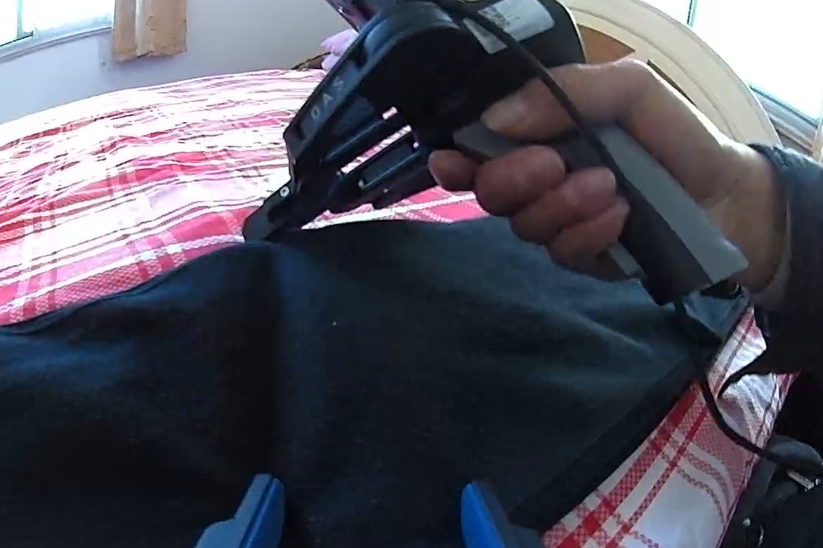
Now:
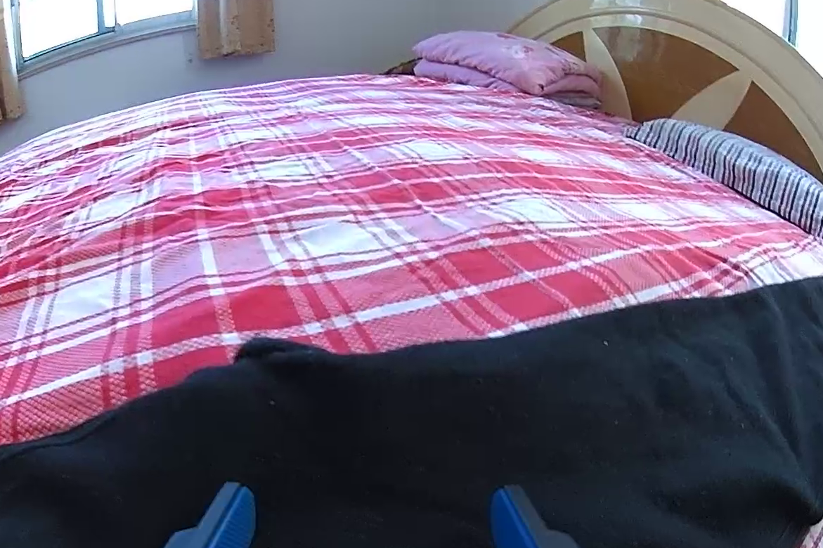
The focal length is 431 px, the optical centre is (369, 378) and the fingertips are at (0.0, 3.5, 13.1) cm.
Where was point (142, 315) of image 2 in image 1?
[153, 229]
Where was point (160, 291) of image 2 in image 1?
[164, 214]
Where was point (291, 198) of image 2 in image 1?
[250, 156]
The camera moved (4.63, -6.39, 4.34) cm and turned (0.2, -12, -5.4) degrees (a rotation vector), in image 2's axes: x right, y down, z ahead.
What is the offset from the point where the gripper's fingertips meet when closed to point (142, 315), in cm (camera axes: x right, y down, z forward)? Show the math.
In image 1: (153, 229)
Lens distortion: noticeable, but triangulation still works here
Without the rotation = (153, 229) rotated by (-0.2, 12, 5.4) degrees = (270, 227)
Parallax in x = 270 − 142 = 128 px
Pixels from centre = 270 − 369 = -99 px
Depth = (focal length × move right − pixels from centre × move ahead) ÷ parallax = (431 × 4.63 − (-99) × 4.34) ÷ 128 = (1995.53 − (-429.66)) ÷ 128 = 2425.19 ÷ 128 = 18.9 cm
Right of the camera ≈ -11.1 cm
Down from the camera ≈ -3.1 cm
Offset = (right, down, depth) − fingertips = (-11.1, -3.1, 18.9) − (0.0, 3.5, 13.1) = (-11.1, -6.6, 5.8) cm
Would the fingertips close on that exact spot? no
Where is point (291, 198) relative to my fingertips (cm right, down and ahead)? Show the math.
In image 1: (250, 156)
Lens distortion: too large to triangulate
Estimated depth ≈ 30.6 cm
Right of the camera ≈ -6.0 cm
Down from the camera ≈ -13.8 cm
Offset = (right, down, depth) − fingertips = (-6.0, -13.8, 30.6) − (0.0, 3.5, 13.1) = (-6.0, -17.3, 17.5) cm
Would the fingertips close on that exact spot? no
